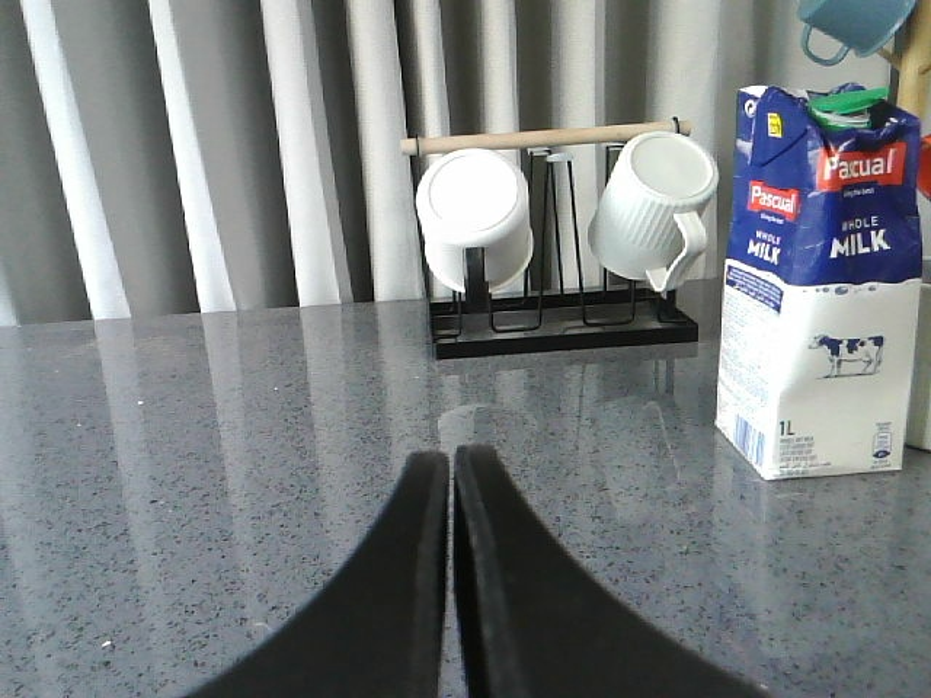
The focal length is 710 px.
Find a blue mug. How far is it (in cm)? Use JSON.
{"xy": [864, 25], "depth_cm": 60.4}
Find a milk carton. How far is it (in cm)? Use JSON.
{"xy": [822, 268], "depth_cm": 34.5}
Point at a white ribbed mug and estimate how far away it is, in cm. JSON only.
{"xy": [648, 233], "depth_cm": 55.0}
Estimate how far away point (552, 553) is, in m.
0.080
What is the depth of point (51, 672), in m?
0.285
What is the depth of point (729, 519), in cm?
35.5
